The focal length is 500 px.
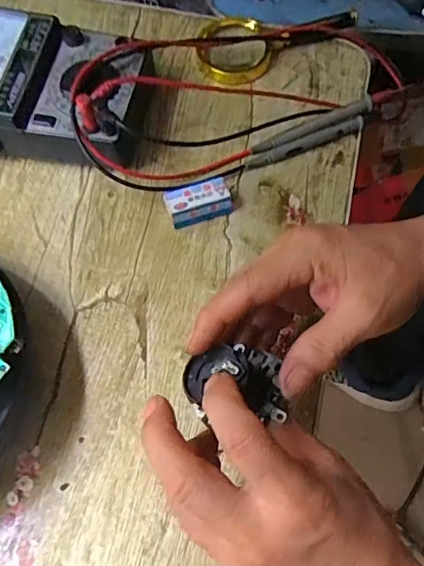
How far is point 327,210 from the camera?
0.416m

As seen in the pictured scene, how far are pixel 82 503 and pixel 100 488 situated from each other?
0.015 m

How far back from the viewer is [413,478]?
760mm

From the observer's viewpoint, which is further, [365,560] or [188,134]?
[188,134]

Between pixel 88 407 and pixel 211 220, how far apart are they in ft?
0.577

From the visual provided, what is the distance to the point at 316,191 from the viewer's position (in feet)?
1.396

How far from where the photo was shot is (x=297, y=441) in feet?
0.873

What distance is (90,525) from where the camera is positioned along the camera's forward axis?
1.040 feet

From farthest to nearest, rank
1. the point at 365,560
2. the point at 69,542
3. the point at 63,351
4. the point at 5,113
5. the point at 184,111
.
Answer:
the point at 184,111 → the point at 5,113 → the point at 63,351 → the point at 69,542 → the point at 365,560

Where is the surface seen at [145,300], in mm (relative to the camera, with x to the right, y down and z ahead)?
(-49, 16, 391)

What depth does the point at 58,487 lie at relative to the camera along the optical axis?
12.94 inches

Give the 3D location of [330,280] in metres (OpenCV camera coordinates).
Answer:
(0.067, 0.000, 0.277)

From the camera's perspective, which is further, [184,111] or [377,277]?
[184,111]

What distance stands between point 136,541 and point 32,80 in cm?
35.5

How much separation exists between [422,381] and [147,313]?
58.2 cm

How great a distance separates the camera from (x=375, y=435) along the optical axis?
2.604 feet

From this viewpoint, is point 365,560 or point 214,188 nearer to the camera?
point 365,560

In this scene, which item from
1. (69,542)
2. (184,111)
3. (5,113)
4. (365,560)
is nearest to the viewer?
(365,560)

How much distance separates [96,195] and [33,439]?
0.659 ft

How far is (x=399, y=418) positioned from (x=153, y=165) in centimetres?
60.6

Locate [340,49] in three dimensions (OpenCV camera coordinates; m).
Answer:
(0.123, -0.213, 0.495)

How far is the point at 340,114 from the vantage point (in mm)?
443

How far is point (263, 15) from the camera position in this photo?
0.544 metres
